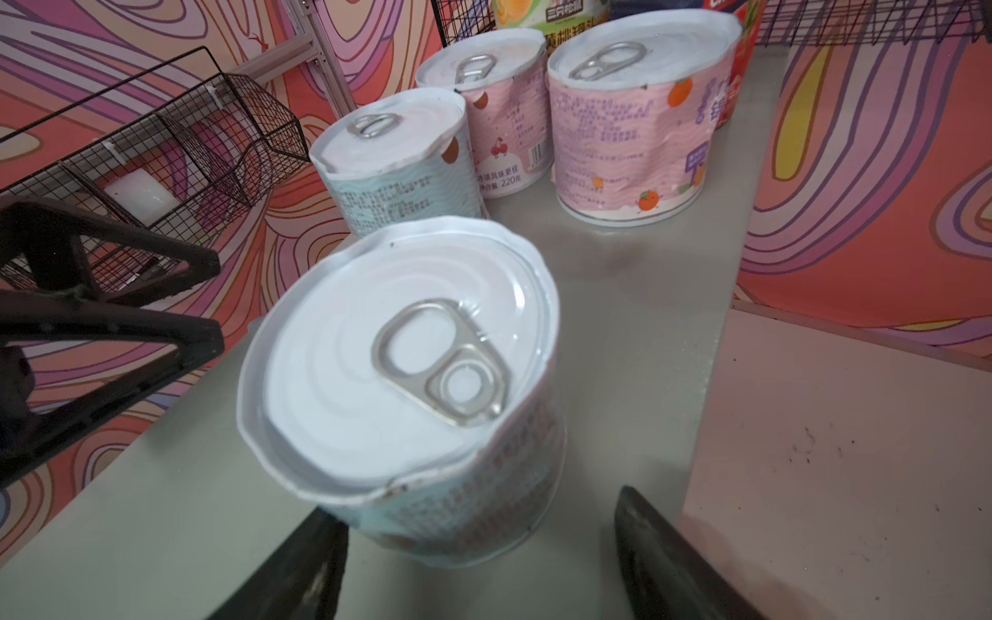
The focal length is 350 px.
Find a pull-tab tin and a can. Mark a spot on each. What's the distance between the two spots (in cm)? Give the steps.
Pull-tab tin: at (463, 409), depth ≈ 6.6 cm
Can: at (638, 76), depth ≈ 13.6 cm
Gap across the image ≈ 12.3 cm
Depth gap = 13.6 - 6.6 = 7.0 cm
Distance = √(gap across the image² + depth gap²) = √(12.3² + 7.0²) = 14.2 cm
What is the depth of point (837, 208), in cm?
41.4
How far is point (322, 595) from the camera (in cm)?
7.9
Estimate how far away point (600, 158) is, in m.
0.154
